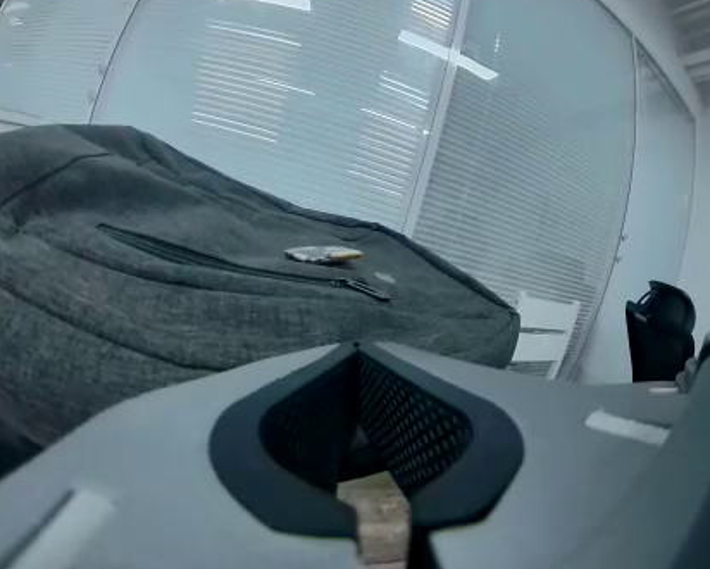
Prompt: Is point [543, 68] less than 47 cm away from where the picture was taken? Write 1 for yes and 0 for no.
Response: 0

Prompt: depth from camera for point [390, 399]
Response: about 9.0 cm

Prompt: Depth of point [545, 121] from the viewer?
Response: about 71.3 cm

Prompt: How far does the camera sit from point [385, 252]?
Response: about 34.6 cm

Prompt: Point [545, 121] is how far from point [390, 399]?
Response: about 113.3 cm

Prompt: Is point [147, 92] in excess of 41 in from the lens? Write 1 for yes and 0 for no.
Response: 0

